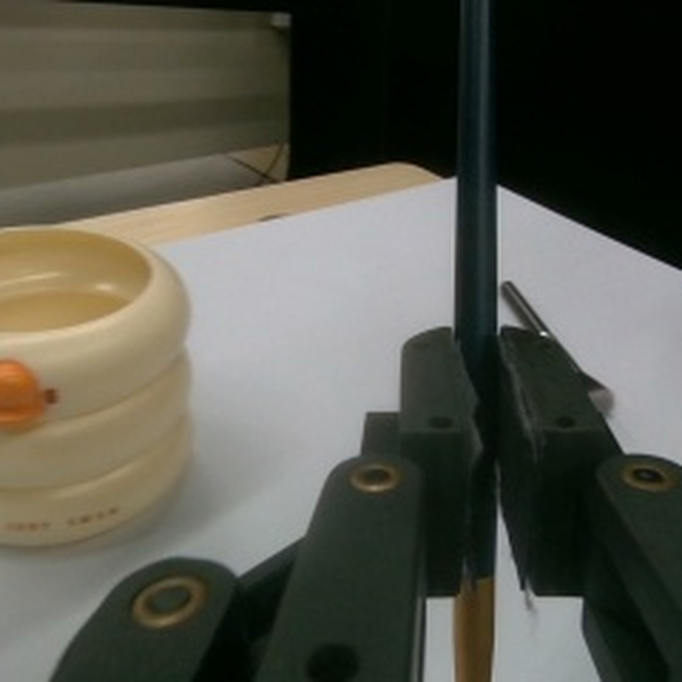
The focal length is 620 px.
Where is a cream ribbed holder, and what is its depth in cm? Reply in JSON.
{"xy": [69, 467], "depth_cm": 21.9}
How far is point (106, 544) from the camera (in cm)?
24.9
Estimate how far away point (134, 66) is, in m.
1.471
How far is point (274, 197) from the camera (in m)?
0.605
